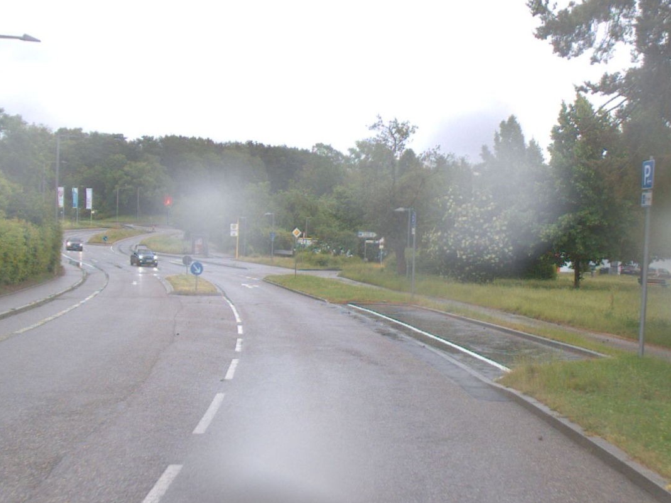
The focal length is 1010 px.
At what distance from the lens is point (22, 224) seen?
4928 cm

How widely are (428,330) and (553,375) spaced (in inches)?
461

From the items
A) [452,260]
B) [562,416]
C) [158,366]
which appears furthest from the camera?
[452,260]

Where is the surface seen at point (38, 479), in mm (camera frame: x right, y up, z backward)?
(-2154, -1584, -7520)

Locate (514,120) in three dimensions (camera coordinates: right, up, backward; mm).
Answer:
(10866, 7583, -61300)

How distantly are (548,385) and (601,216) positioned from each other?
38004 mm

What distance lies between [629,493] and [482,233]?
4325cm

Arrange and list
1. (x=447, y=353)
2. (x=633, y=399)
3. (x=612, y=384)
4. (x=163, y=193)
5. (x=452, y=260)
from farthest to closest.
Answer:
(x=452, y=260), (x=163, y=193), (x=447, y=353), (x=612, y=384), (x=633, y=399)

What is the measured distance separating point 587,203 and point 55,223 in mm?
31692

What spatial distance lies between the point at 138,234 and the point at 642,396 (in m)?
37.6

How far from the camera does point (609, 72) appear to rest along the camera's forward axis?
941 inches

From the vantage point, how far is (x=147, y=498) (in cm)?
683

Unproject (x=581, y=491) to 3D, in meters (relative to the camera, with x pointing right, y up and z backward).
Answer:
(1.70, -1.58, -6.88)

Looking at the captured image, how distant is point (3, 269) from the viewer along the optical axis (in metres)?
39.5

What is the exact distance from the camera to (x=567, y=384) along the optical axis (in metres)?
11.8

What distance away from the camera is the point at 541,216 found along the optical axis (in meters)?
51.0

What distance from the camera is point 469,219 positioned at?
161ft

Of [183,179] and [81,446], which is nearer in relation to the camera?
[81,446]

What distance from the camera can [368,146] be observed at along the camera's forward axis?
60.1 m

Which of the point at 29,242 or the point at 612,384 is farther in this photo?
the point at 29,242

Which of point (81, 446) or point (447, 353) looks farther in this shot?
point (447, 353)

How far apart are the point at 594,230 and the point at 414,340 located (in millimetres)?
30446

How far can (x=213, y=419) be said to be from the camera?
33.9ft
